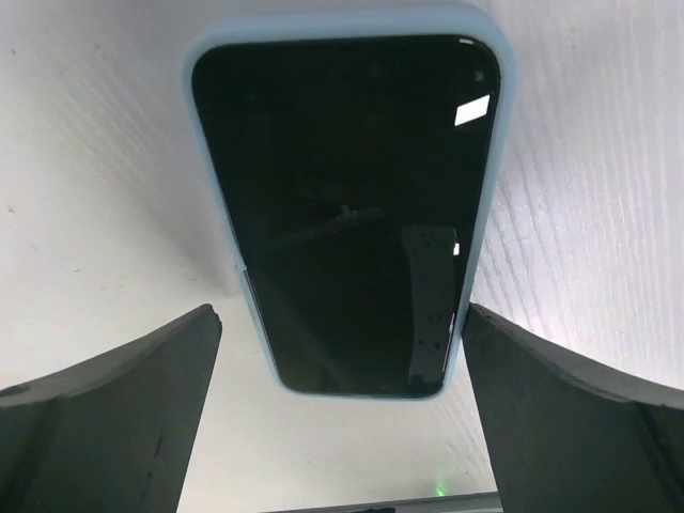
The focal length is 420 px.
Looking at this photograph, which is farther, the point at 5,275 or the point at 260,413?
the point at 260,413

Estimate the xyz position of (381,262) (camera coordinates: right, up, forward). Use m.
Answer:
(0.012, 0.000, 0.130)

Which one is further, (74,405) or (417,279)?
(417,279)

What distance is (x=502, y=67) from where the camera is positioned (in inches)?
3.61

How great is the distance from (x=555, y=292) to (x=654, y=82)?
7.3 cm

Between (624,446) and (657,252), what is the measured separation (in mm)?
95

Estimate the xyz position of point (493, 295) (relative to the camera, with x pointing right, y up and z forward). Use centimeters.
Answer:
(5.4, -1.2, 15.1)

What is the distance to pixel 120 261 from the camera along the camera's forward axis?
0.152 m

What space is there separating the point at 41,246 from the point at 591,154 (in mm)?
181

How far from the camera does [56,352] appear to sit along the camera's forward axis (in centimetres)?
19.9

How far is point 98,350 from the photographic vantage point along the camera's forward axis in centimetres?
19.5

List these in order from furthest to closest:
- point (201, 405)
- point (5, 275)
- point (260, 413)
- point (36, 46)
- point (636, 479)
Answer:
1. point (260, 413)
2. point (5, 275)
3. point (201, 405)
4. point (36, 46)
5. point (636, 479)

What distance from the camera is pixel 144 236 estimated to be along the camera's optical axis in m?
0.143

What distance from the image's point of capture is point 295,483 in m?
0.304

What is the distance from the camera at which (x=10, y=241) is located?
148 mm

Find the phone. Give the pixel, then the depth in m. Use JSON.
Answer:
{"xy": [347, 208], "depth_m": 0.117}

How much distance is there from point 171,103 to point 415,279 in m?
0.087

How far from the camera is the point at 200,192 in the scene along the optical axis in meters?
0.128
